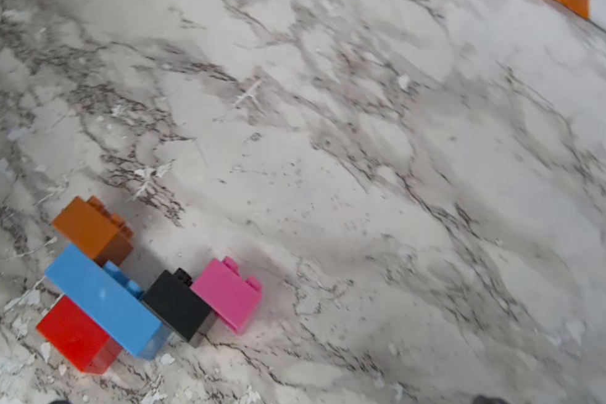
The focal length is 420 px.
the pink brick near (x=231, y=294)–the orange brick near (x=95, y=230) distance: 79 millimetres
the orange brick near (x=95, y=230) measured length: 40 millimetres
